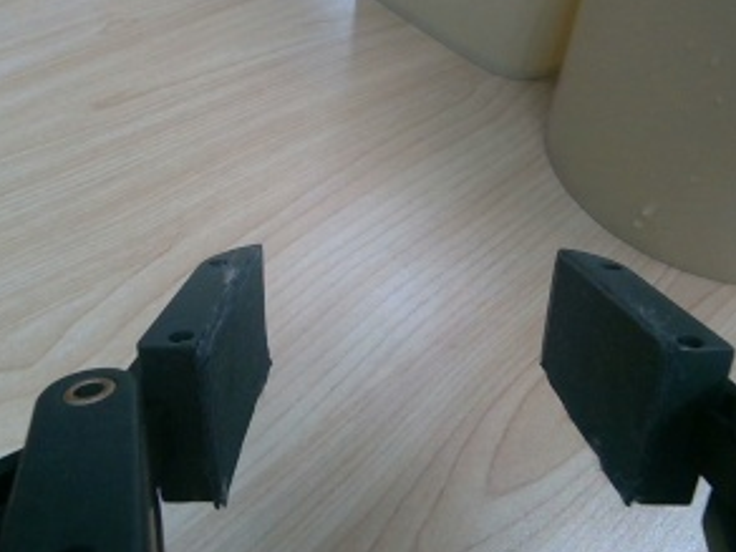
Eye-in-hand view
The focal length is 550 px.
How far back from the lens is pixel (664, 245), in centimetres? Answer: 20.2 centimetres
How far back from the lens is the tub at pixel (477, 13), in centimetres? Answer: 26.1 centimetres
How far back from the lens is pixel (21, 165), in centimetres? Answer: 21.7 centimetres
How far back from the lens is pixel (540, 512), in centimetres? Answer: 15.1 centimetres
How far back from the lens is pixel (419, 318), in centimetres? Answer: 18.6 centimetres
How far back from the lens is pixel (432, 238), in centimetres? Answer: 20.8 centimetres
